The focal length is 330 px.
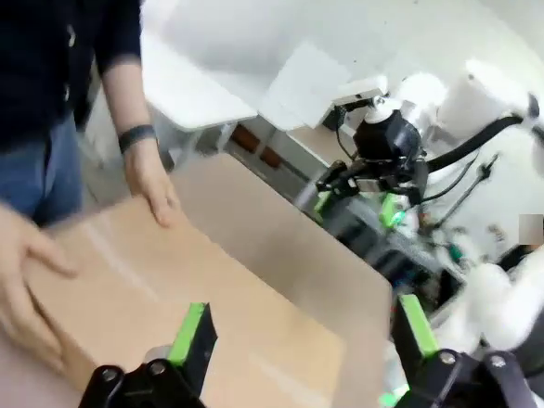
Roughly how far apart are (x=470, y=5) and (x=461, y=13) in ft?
0.357

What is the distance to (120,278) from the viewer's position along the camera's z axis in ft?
1.018

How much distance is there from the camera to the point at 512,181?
7.967ft

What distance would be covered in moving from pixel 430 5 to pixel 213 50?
5.688 ft

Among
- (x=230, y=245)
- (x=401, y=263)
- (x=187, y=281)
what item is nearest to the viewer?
(x=187, y=281)

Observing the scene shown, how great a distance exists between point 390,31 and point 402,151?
254.6 cm

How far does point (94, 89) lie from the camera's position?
209.2 cm

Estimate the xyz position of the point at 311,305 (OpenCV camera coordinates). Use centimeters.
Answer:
(7.5, 19.6, 62.3)

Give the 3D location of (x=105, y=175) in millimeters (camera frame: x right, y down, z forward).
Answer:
(-1001, -175, 1847)

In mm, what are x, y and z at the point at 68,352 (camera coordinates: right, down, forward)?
(-186, 132, 244)

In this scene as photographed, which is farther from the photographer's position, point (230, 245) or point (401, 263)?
point (401, 263)

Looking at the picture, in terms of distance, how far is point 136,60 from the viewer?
46.6 centimetres

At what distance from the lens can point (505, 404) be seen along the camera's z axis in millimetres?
60

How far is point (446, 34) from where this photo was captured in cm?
219.9

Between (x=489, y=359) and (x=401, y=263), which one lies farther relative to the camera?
(x=401, y=263)

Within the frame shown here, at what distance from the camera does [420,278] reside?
1795 mm

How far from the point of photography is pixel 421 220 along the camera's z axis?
2023mm

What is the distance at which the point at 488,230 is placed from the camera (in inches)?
104.60

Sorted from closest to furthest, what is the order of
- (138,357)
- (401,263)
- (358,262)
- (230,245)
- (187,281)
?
(138,357), (187,281), (230,245), (358,262), (401,263)

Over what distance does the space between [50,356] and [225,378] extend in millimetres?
172

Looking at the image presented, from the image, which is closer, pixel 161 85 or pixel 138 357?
pixel 138 357

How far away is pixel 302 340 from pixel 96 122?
1956 millimetres

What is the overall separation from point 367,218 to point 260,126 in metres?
2.010
